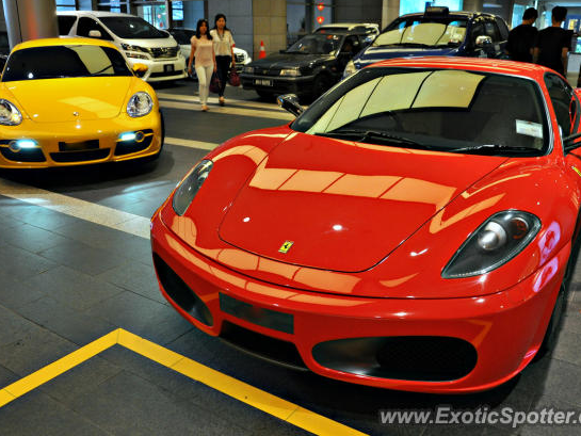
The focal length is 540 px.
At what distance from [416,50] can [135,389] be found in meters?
7.75

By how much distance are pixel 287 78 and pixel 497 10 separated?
120 ft

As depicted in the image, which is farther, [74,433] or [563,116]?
[563,116]

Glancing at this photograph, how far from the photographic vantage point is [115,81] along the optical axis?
227 inches

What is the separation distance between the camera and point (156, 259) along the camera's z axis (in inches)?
96.4

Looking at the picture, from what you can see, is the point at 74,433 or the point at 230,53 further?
the point at 230,53

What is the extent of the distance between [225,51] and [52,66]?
4.97 meters

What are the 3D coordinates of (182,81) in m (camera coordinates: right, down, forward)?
(-3.08, -3.91, 15.51)

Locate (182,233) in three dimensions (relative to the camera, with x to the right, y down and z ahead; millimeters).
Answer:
(-457, 68, 2301)

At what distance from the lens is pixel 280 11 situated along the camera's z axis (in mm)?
18815

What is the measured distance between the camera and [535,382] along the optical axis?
231 cm

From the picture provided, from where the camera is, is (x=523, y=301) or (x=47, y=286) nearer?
(x=523, y=301)

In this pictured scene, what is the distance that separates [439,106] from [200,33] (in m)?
7.44

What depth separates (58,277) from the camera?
3313mm

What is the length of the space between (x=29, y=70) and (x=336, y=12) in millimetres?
19512

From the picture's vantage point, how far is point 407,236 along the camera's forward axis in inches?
78.7

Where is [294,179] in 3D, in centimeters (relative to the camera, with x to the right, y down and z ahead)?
(2, -17, 243)

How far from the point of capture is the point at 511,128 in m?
2.79

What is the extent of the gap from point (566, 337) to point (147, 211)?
3242mm

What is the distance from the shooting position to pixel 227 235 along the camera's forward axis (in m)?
2.18

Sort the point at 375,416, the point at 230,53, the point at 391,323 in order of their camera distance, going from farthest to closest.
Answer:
the point at 230,53, the point at 375,416, the point at 391,323

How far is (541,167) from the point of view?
7.97ft

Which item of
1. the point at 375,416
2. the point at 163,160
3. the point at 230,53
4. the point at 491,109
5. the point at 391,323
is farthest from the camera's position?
the point at 230,53
